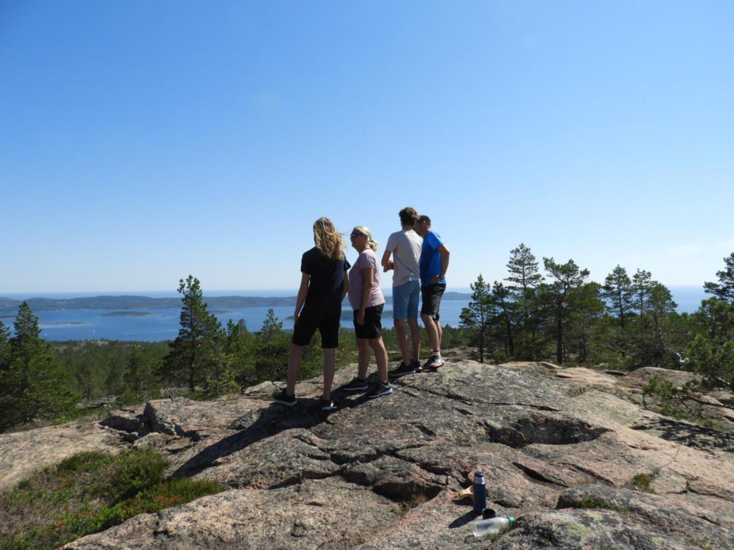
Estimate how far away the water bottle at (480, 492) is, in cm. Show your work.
Endpoints: (478, 471), (480, 514)
Actual span ~ 40.4 cm
Span in pixels = sqrt((480 - 478)**2 + (514 - 471)**2) = 43 px
Focal length ~ 360 px
Depth = focal length * actual span / span in pixels = 360 * 40.4 / 43 = 338.2 cm
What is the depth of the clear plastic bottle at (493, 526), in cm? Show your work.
Endpoints: (471, 529), (514, 520)
Actual span ~ 37.7 cm
Span in pixels = sqrt((514 - 471)**2 + (529 - 520)**2) = 44 px
Depth = focal length * actual span / span in pixels = 360 * 37.7 / 44 = 308.5 cm
